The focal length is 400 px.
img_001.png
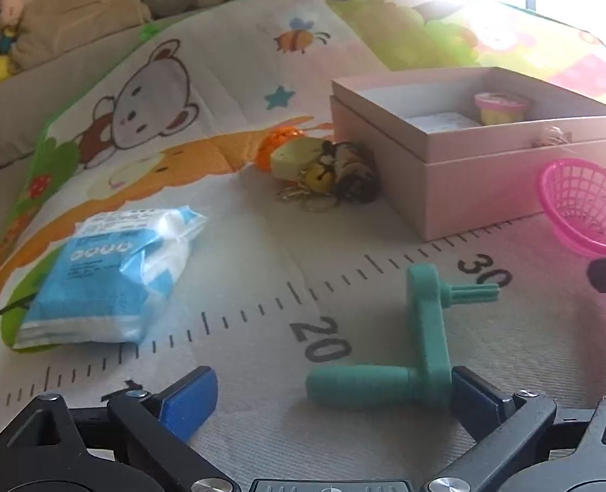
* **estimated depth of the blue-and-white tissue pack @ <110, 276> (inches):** 7.4
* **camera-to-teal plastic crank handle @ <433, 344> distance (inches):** 5.9
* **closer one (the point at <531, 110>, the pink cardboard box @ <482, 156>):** pink cardboard box @ <482, 156>
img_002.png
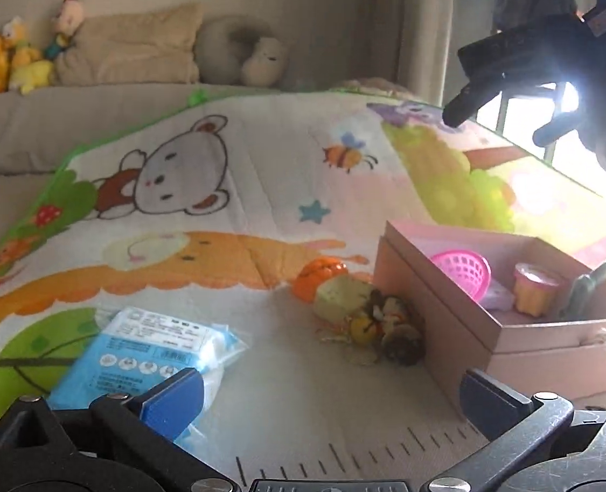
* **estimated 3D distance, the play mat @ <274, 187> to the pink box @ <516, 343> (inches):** 18.3
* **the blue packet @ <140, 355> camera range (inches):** 7.1
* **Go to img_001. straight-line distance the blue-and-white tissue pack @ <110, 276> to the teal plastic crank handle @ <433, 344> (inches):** 6.1
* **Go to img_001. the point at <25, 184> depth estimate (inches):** 25.6
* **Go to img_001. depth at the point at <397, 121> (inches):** 9.4
